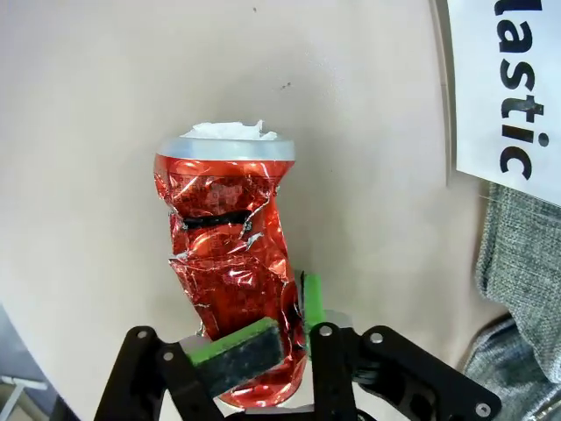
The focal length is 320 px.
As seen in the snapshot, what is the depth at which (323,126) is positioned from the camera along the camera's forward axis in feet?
0.455

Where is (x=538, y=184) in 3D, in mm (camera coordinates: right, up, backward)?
(106, 13, -99)

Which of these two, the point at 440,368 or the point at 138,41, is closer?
the point at 440,368

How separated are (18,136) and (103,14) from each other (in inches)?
3.13

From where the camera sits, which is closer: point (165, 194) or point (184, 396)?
point (184, 396)

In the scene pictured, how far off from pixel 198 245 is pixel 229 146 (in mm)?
35

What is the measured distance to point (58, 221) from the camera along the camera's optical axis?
14.5 cm

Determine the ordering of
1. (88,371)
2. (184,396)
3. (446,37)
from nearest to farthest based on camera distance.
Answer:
1. (184,396)
2. (446,37)
3. (88,371)

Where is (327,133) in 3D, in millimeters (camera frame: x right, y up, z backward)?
(21, 37, -140)

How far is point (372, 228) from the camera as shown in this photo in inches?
6.24

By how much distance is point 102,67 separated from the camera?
12.0 centimetres

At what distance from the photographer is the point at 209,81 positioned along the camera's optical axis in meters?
0.128

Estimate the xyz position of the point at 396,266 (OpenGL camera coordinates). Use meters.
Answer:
(0.065, -0.028, -0.168)

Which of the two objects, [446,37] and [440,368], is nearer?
[440,368]

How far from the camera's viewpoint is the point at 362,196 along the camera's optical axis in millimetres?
152

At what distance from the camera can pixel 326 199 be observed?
0.151 meters

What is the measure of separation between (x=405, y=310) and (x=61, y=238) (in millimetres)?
207

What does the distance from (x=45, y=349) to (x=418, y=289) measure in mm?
267

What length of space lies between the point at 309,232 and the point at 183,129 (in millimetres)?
78

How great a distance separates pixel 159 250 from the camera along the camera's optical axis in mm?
155

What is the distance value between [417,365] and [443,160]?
10.5 centimetres

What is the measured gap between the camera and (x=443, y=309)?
0.601 ft

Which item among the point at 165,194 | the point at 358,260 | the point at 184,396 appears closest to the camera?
the point at 184,396
